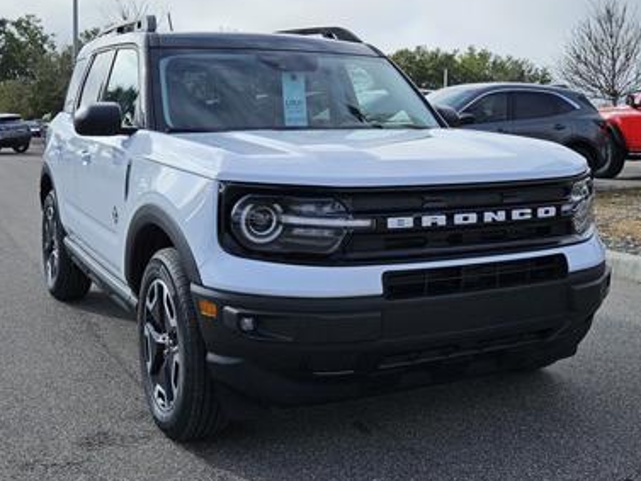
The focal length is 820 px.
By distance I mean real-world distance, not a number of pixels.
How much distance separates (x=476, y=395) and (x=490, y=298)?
1072mm

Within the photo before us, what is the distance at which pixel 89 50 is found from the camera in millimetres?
5875

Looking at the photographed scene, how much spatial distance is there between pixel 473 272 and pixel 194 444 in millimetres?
1401

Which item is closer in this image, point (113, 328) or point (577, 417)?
point (577, 417)

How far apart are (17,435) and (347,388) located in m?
1.58

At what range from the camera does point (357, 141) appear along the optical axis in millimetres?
3729

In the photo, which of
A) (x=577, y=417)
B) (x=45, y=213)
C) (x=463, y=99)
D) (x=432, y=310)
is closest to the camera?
(x=432, y=310)

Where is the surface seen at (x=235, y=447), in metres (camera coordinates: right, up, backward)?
(-0.35, -0.87, -3.57)

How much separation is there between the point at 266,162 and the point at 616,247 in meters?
5.09

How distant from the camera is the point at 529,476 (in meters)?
3.21

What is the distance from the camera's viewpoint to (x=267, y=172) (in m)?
3.11

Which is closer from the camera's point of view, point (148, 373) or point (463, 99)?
point (148, 373)

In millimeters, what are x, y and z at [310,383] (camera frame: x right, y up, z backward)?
(-35, -533, -3134)

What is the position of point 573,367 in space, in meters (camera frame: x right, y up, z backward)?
(1.39, -0.70, -4.47)

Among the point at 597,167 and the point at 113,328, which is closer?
the point at 113,328

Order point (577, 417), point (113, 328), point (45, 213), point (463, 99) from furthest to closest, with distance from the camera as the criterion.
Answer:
point (463, 99)
point (45, 213)
point (113, 328)
point (577, 417)

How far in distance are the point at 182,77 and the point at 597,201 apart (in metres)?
7.49

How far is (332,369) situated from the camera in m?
3.07

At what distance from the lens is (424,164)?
3251 millimetres

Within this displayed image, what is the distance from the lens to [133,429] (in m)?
3.82

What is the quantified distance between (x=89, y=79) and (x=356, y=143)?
2.75 m

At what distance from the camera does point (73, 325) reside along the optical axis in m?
5.64

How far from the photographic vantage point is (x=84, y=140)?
5.24 meters
